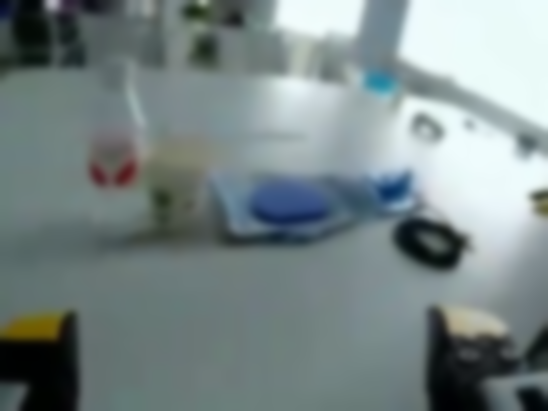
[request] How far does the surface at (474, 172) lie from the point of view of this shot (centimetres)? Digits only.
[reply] 75.4
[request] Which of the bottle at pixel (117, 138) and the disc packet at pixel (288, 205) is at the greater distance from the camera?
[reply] disc packet
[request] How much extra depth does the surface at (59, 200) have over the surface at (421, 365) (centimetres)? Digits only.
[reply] 7.7
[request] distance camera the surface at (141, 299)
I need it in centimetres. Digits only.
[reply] 25.9
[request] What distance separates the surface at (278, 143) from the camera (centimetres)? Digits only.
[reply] 62.0
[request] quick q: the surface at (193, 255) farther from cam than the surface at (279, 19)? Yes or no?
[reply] No.
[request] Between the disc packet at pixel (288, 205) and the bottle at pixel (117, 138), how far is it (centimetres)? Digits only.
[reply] 22.8
